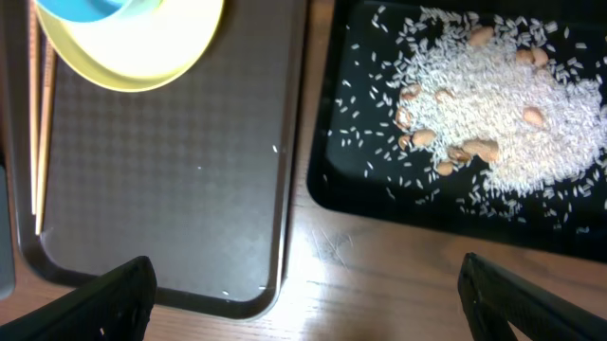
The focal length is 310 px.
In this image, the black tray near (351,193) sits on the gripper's right.
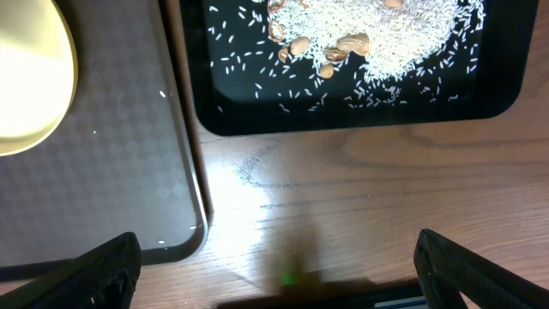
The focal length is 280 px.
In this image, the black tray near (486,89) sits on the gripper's right.
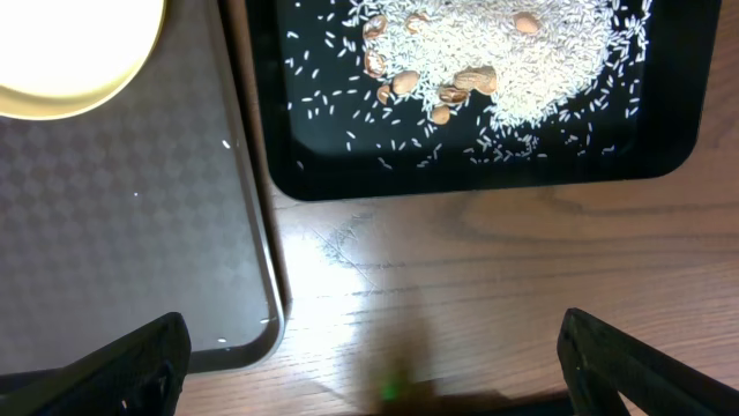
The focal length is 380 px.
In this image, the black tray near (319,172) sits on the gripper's left.
